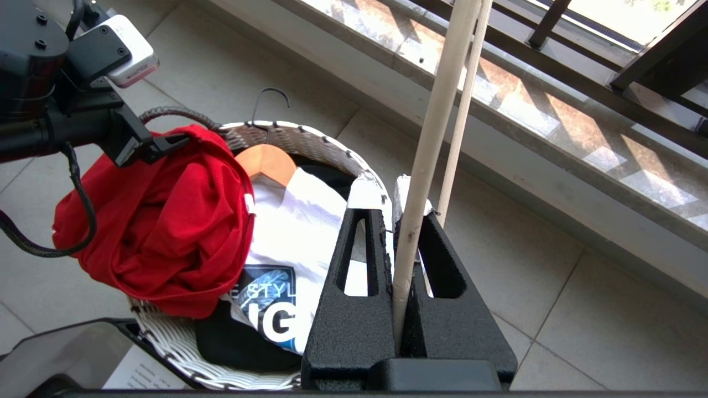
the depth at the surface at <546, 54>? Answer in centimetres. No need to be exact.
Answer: 52 cm from the camera.
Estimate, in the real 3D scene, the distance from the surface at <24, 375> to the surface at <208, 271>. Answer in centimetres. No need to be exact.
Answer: 39 cm or so.
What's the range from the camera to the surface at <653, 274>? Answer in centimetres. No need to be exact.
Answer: Close to 70 cm.
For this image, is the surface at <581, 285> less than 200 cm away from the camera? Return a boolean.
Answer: true
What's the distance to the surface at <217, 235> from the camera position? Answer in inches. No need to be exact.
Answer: It's roughly 16 in from the lens.
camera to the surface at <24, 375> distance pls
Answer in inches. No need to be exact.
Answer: Approximately 21 in.
